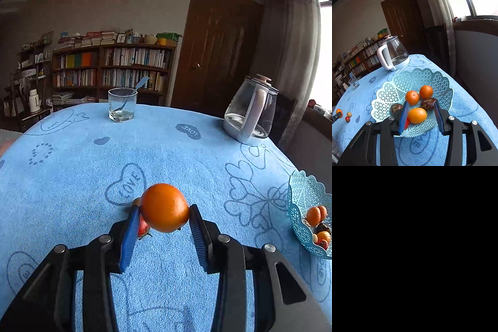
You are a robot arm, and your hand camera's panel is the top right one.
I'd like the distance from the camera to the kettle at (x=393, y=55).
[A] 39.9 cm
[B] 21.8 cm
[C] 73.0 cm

A

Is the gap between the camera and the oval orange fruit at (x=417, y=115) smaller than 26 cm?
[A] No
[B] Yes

B

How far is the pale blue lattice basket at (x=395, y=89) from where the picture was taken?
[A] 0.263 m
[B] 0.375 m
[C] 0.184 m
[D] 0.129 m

A

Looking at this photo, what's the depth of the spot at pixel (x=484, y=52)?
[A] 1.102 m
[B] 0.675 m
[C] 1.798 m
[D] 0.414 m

D

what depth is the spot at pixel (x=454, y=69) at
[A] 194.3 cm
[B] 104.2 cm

B

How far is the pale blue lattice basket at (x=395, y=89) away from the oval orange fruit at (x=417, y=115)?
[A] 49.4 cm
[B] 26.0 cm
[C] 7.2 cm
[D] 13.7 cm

D

